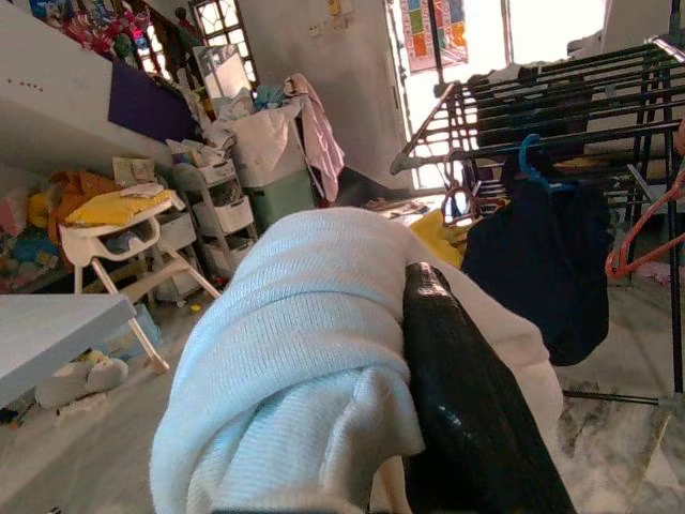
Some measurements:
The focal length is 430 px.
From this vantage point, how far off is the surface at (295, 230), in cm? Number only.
8.2
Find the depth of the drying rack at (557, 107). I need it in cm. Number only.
92.8
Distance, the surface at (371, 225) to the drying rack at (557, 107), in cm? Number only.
99.8
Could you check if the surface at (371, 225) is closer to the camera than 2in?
no
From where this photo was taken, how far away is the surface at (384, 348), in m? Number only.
0.064
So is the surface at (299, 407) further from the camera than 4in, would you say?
no
